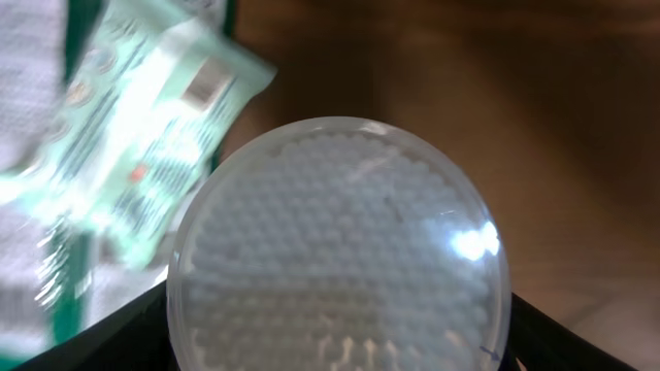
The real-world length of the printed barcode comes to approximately 27 millimetres.
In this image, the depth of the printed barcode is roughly 174 millimetres.
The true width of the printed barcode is 15 millimetres.
